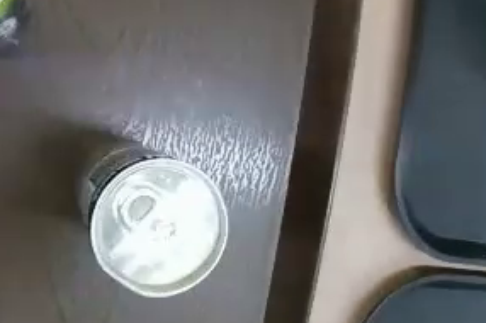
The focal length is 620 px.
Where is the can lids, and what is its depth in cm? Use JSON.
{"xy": [157, 223], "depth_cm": 22.5}
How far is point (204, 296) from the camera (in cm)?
36.2
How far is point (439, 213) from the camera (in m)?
0.376
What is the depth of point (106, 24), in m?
0.317
